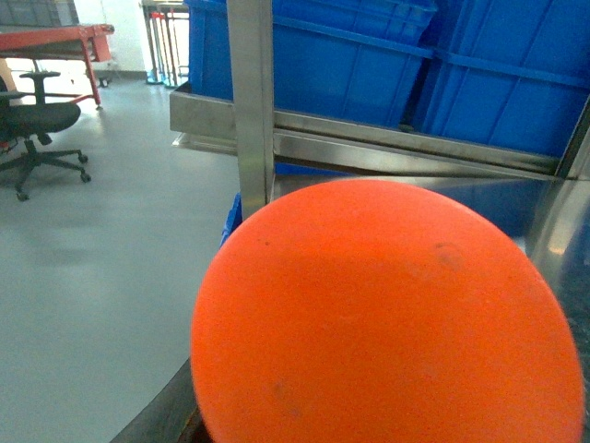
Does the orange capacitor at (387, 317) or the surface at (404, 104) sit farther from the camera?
The surface at (404, 104).
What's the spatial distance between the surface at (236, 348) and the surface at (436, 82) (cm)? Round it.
77 cm.
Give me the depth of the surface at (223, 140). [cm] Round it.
71 cm.
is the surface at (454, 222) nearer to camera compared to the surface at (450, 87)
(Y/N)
Y.
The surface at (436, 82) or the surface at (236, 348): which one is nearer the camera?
The surface at (236, 348).
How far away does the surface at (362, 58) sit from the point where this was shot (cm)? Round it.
72 cm.
